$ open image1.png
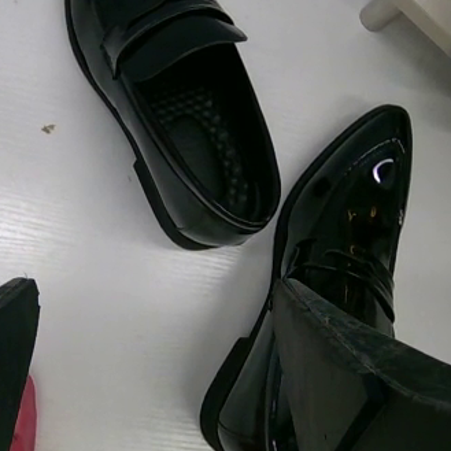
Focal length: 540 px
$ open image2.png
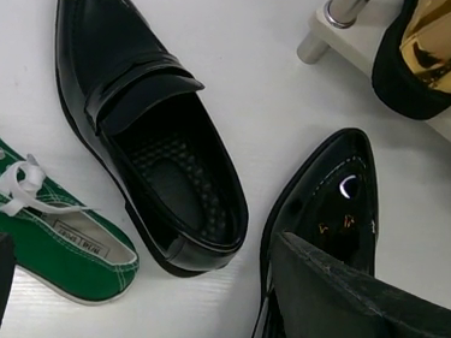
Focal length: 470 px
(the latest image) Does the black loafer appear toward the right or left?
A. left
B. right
A

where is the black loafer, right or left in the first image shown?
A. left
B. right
A

